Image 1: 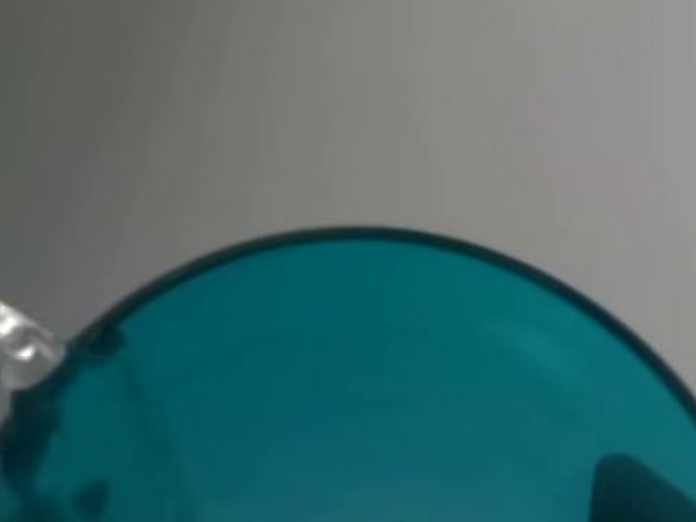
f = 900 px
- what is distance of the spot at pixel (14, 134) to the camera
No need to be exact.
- approximately 37 centimetres
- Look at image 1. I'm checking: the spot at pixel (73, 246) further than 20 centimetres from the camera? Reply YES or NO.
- YES
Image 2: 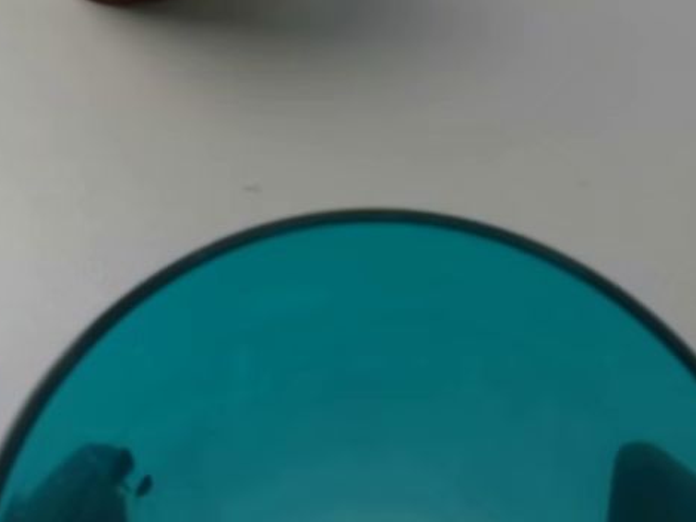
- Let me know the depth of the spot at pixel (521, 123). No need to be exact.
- approximately 28 centimetres
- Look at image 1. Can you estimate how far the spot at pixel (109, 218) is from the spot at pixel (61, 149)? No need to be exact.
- approximately 3 centimetres
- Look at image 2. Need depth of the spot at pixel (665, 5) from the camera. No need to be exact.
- approximately 30 centimetres
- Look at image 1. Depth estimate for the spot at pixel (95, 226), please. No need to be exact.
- approximately 37 centimetres
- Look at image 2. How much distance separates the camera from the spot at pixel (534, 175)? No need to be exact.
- approximately 27 centimetres
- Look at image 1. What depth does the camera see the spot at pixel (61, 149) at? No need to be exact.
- approximately 37 centimetres
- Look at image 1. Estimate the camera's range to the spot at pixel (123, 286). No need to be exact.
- approximately 37 centimetres
